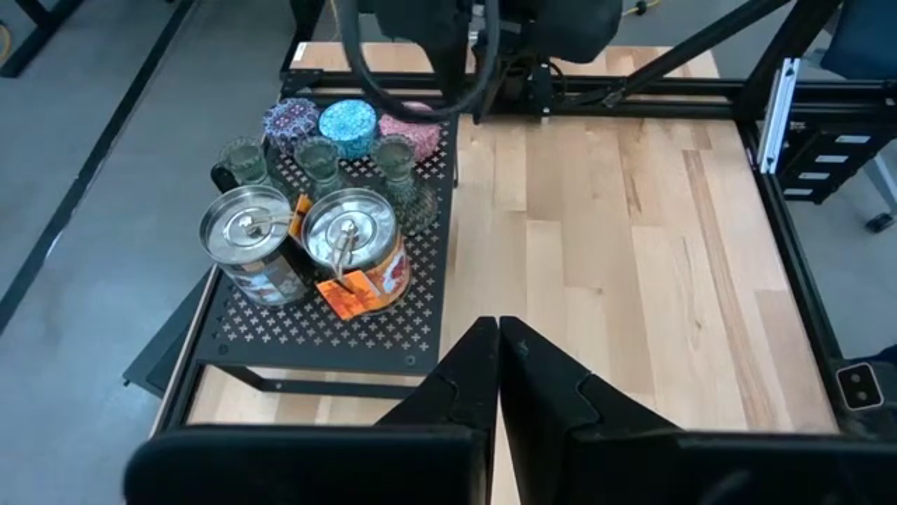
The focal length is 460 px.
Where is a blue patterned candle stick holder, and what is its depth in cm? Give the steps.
Pixel: (346, 125)
Opposite edges: (347, 100), (347, 157)
Size in the image = 157 − 100 = 57 px
True size ≈ 6.6 cm
Depth = focal length × true size / size in the image = 460 × 6.6 / 57 = 53.3 cm
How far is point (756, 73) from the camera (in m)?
0.65
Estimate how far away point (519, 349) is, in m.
0.09
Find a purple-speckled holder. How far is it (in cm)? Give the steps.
Pixel: (290, 118)
Opposite edges: (270, 140), (313, 102)
Size in the image = √((313 − 270)² + (140 − 102)²) = 57 px
True size ≈ 6.5 cm
Depth = focal length × true size / size in the image = 460 × 6.5 / 57 = 52.5 cm
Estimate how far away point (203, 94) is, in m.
2.04
